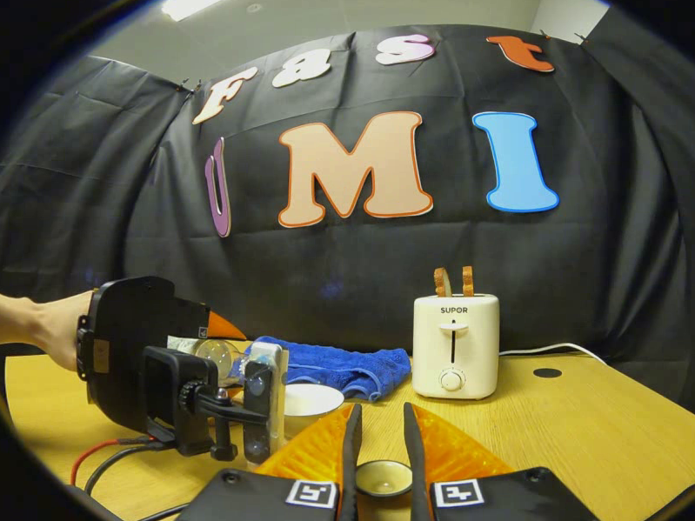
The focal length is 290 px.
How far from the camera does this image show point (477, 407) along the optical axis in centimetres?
29.9

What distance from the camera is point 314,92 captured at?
0.707m

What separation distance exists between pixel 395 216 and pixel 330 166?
220 millimetres

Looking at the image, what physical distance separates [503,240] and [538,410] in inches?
15.44

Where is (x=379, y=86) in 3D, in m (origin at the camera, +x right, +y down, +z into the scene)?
(0.067, -0.566, 0.637)

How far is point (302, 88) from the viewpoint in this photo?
2.382ft

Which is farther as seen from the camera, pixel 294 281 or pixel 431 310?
pixel 294 281

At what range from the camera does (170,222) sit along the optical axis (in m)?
0.915

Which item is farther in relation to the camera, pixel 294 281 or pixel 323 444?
pixel 294 281

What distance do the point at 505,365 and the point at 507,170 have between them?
48.0cm

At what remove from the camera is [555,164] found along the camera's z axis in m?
0.459

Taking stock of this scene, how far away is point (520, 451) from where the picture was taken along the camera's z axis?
171 millimetres

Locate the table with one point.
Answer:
(612, 436)

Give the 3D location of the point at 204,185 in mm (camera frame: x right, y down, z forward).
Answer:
(-502, -303, 842)

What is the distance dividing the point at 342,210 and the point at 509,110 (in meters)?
0.520

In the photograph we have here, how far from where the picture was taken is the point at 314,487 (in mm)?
55

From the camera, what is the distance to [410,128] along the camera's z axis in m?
0.593

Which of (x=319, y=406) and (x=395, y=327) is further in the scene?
(x=395, y=327)
